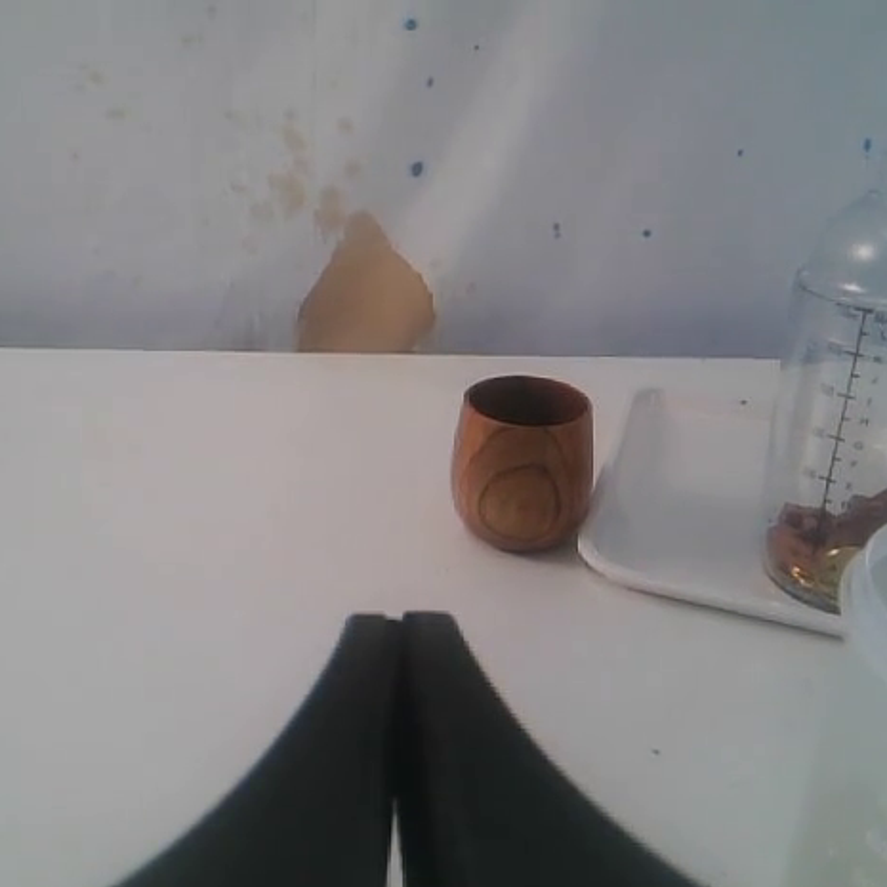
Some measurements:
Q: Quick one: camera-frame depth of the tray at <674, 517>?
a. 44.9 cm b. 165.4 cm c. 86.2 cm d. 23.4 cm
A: a
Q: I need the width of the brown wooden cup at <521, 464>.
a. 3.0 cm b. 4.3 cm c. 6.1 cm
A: c
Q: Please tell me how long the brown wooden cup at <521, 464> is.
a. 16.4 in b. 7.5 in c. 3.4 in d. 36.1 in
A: c
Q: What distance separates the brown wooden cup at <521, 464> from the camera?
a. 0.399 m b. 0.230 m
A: a
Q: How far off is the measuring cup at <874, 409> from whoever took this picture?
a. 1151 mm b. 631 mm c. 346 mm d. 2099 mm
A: c
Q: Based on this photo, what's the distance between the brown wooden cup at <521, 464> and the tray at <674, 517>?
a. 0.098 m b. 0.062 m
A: a
